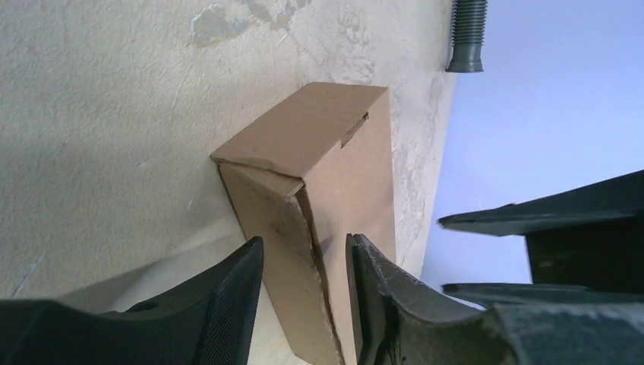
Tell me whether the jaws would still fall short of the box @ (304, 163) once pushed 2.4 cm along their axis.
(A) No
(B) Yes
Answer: A
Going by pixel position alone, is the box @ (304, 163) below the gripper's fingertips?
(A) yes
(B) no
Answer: B
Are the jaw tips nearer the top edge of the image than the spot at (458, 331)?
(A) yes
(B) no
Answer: A
